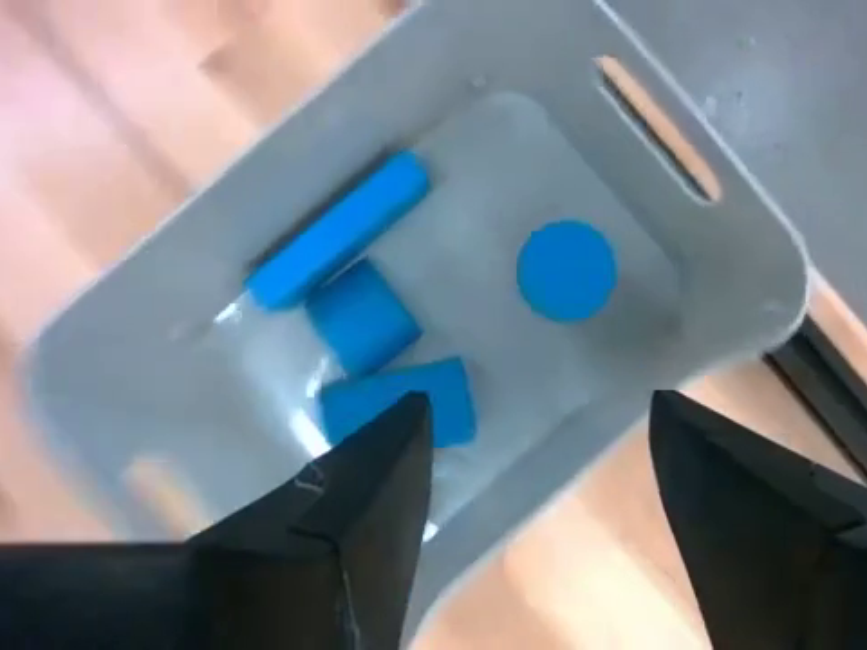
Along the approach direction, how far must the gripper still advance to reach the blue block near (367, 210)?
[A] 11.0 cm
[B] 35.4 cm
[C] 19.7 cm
A
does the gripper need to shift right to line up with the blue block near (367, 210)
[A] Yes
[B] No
B
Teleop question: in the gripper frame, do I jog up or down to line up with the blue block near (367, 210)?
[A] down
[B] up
B
